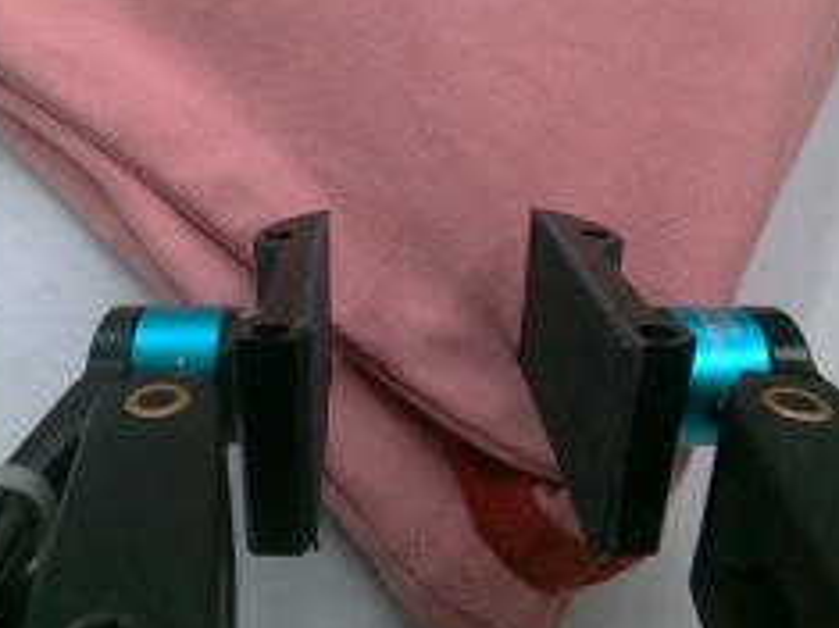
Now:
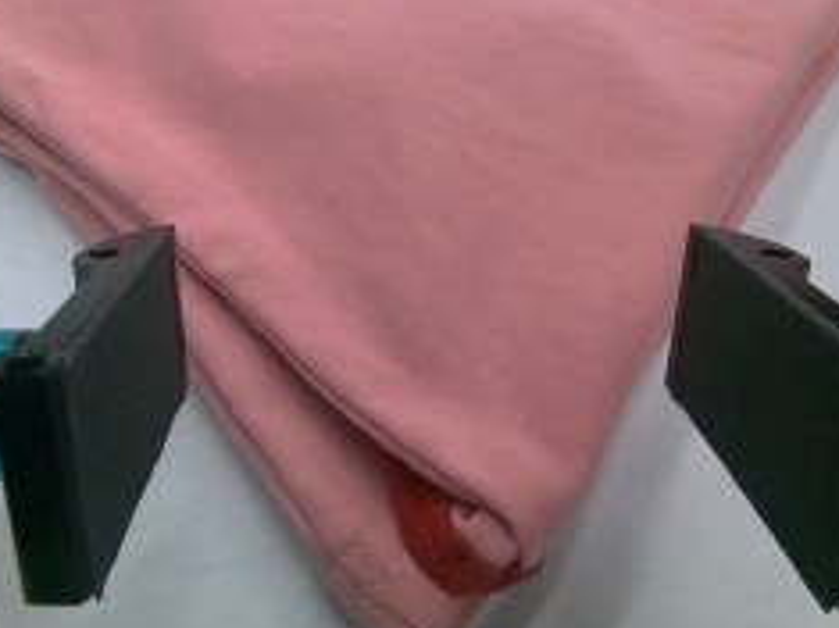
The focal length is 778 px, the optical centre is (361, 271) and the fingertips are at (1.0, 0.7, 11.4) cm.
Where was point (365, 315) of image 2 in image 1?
[410, 267]
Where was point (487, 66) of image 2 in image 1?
out of view
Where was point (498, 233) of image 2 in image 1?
[555, 152]
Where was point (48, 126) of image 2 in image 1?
out of view
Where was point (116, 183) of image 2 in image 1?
[94, 122]
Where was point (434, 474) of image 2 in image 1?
[507, 453]
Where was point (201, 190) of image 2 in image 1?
[198, 124]
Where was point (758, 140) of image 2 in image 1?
[832, 26]
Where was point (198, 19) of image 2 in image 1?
out of view
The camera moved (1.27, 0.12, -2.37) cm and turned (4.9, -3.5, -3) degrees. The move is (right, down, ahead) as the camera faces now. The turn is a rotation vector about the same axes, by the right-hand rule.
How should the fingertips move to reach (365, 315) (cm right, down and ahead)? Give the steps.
Match in image 1: (410, 267)
Lens distortion: small
With the camera's turn undone = (410, 267) rotated by (-4.9, 3.5, 3) degrees = (457, 338)
Parallax in x = 457 − 365 = 92 px
Pixels from centre = 457 − 361 = 96 px
Depth = (focal length × move right − pixels from centre × move ahead) ÷ parallax = (778 × 1.27 − 96 × (-2.37)) ÷ 92 = (988.06 − (-227.52)) ÷ 92 = 1215.58 ÷ 92 = 13.2 cm
Right of the camera = (x − centre x) × depth ÷ focal length = (365 − 361) × 13.2 ÷ 778 = 0.1 cm
Down from the camera = (y − centre y) × depth ÷ focal length = (315 − 271) × 13.2 ÷ 778 = 0.7 cm
From the fingertips = (right, down, depth) − fingertips = (0.1, 0.7, 13.2) − (1.0, 0.7, 11.4) = (-0.9, 0.0, 1.8) cm
If I closed now, would that point be between the fingertips? no
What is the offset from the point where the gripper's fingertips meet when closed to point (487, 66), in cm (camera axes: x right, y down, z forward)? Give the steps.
Match in image 1: out of view, so can't triangulate
Estimated depth ≈ 16.1 cm
Right of the camera = (x − centre x) × depth ÷ focal length = (487 − 361) × 16.1 ÷ 778 = 2.6 cm
Down from the camera = (y − centre y) × depth ÷ focal length = (66 − 271) × 16.1 ÷ 778 = -4.2 cm
From the fingertips = (right, down, depth) − fingertips = (2.6, -4.2, 16.1) − (1.0, 0.7, 11.4) = (1.6, -4.9, 4.7) cm
If I closed now, would that point be between the fingertips? no
